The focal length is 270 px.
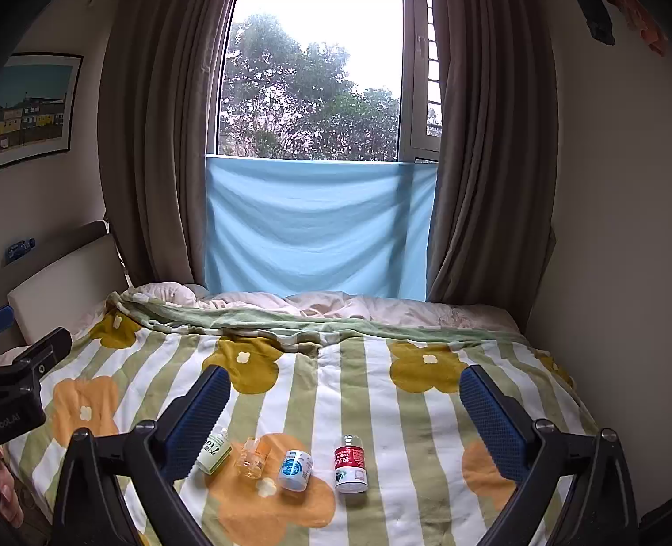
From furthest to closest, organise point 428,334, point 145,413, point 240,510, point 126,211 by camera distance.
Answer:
point 126,211 → point 428,334 → point 145,413 → point 240,510

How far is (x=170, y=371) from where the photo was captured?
0.63 m

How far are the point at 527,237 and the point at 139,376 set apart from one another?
1617 millimetres

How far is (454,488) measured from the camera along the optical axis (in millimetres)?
376

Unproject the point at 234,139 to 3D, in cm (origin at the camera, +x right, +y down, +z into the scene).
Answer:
(-47.9, -63.2, 111.0)

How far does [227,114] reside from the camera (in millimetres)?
1066

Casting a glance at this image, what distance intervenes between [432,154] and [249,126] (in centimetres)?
84.4

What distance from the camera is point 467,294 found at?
1.16 metres

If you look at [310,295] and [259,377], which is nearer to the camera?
[259,377]

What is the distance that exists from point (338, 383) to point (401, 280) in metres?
0.73

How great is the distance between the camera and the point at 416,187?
111.3 centimetres

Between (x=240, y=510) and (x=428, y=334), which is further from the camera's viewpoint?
(x=428, y=334)

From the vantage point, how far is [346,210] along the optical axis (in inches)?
45.35

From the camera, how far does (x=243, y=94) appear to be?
103.4cm

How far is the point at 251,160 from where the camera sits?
1.08 metres

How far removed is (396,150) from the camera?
1.13 m

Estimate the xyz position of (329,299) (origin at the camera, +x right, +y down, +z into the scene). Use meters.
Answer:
(-0.024, 0.099, 1.012)

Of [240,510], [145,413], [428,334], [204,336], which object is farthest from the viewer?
[428,334]

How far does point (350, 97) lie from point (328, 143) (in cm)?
24.7

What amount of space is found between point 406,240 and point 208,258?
0.93 metres

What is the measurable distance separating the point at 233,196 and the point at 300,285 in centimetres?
51.5

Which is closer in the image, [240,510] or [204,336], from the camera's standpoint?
[240,510]

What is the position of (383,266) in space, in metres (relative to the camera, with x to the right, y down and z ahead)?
(0.221, -0.029, 1.243)
